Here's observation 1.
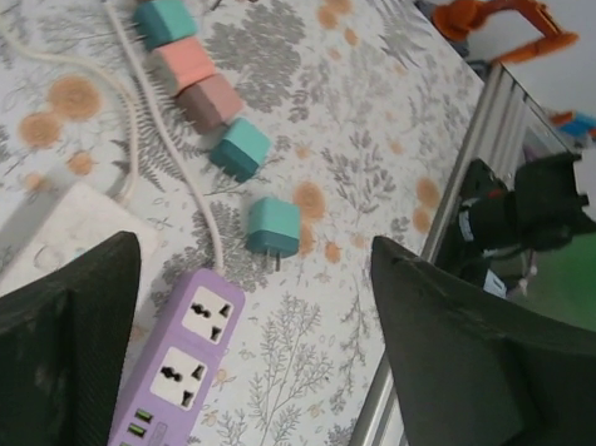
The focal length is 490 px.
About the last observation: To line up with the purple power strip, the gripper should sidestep left.
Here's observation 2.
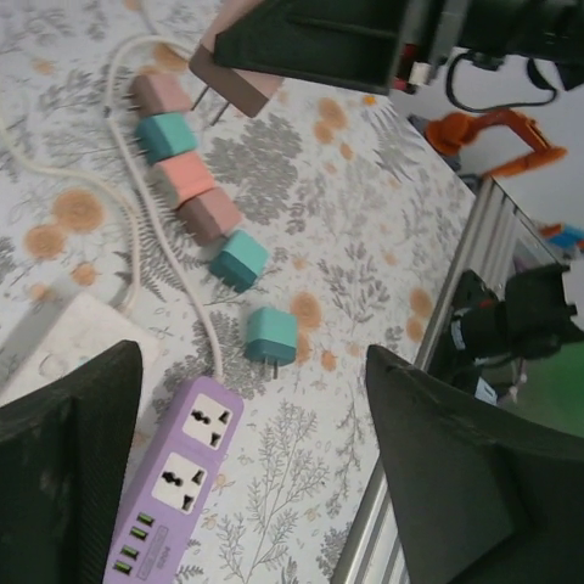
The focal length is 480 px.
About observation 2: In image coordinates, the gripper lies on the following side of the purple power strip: right.
